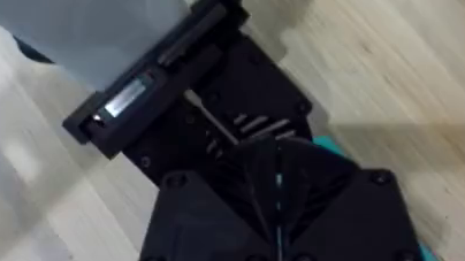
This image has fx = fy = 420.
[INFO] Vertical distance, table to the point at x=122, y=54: 155 mm
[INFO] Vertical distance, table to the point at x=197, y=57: 137 mm
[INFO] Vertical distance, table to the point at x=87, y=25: 180 mm
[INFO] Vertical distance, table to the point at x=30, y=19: 199 mm
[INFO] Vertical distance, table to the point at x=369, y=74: 0 mm
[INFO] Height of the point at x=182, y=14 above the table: 144 mm
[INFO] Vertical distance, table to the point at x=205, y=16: 139 mm
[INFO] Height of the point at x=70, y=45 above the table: 178 mm
